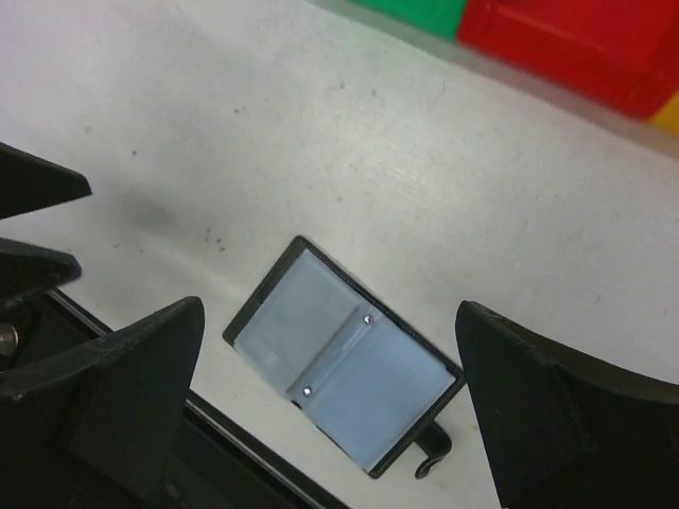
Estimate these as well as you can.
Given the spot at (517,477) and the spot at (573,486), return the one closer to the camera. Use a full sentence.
Checking the spot at (517,477) against the spot at (573,486), the one with less depth is the spot at (573,486).
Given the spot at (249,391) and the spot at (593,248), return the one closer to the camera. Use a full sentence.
Checking the spot at (249,391) against the spot at (593,248), the one with less depth is the spot at (593,248).
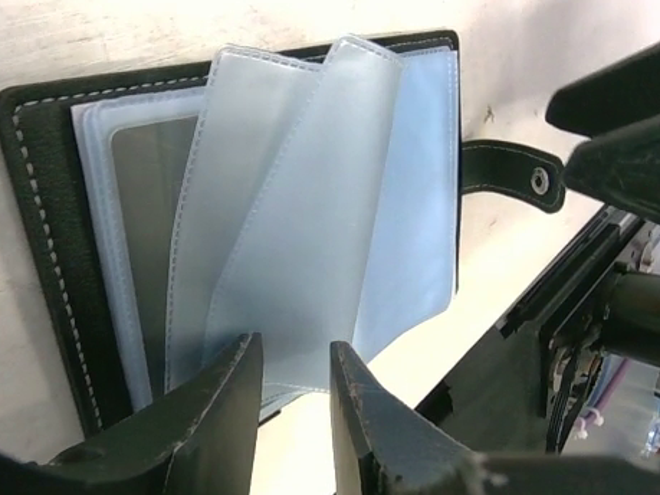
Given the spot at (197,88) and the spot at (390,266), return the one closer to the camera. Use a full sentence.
Checking the spot at (197,88) against the spot at (390,266), the one with less depth is the spot at (197,88).
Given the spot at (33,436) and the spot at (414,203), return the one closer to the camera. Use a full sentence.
Checking the spot at (33,436) against the spot at (414,203), the one with less depth is the spot at (33,436).
